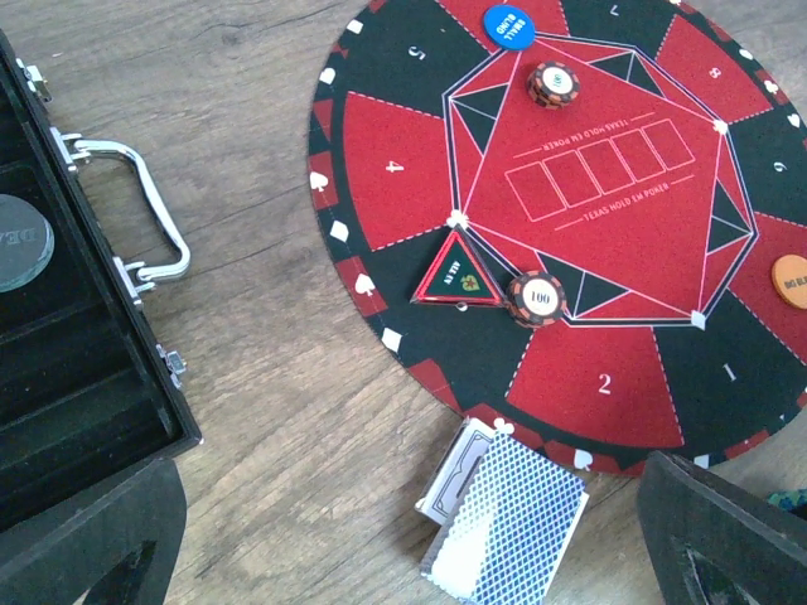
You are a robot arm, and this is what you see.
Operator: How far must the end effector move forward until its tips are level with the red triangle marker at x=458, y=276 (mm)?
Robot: 253
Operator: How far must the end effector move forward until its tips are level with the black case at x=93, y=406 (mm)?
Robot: 151
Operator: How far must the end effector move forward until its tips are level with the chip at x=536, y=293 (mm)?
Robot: 247
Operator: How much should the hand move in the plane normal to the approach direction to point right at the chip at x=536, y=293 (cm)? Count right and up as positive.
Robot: 8.9, -6.5
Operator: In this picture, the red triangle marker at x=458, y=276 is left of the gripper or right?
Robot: right
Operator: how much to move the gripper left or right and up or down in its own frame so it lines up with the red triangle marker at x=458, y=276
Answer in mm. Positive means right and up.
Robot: 34, -56
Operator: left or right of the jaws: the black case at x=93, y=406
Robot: left
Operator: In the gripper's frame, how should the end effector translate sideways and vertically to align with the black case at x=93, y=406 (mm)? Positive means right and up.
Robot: -175, -92
